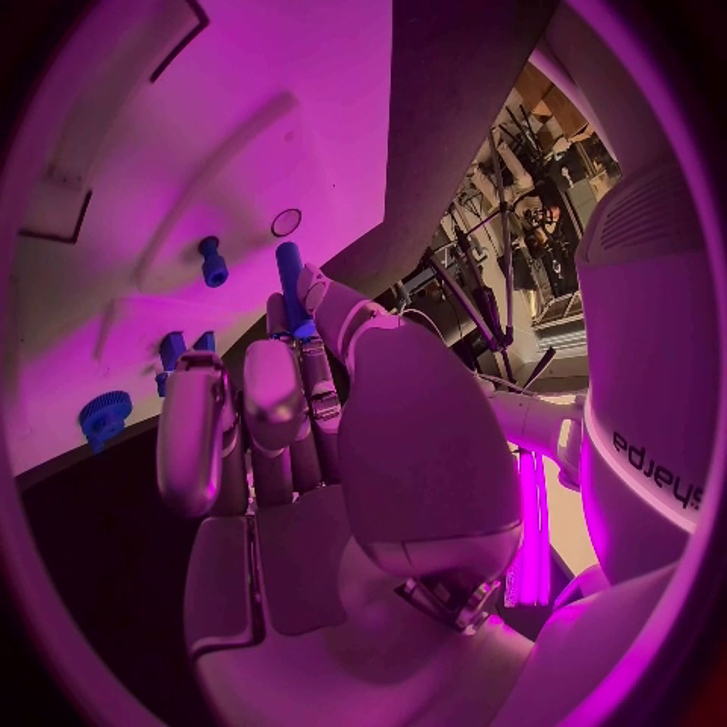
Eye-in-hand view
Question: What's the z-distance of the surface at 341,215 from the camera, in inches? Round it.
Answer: Depth: 6in.

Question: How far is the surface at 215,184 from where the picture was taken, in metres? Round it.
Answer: Its depth is about 0.06m.

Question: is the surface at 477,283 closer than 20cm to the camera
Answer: no

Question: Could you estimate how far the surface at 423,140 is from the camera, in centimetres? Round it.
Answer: About 12cm.

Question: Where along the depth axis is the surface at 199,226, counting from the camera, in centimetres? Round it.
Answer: 7cm.

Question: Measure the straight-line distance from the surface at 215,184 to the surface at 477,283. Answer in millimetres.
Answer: I get 740mm.

